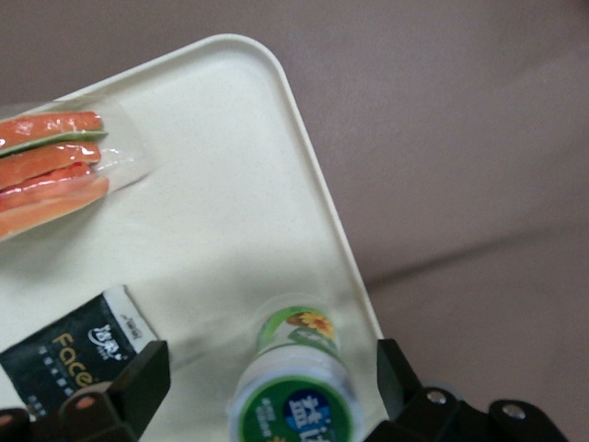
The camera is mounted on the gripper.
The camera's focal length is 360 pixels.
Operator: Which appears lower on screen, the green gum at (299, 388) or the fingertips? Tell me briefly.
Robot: In the shot, the green gum at (299, 388) appears lower than the fingertips.
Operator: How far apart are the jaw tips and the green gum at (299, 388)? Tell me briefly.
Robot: 0.024 metres, roughly.
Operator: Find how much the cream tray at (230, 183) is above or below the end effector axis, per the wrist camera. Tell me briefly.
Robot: Target offset 0.068 metres up.
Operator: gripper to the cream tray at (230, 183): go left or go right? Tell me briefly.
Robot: Going by the photo, left.
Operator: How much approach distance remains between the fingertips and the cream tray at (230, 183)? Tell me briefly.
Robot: Still 0.069 metres.
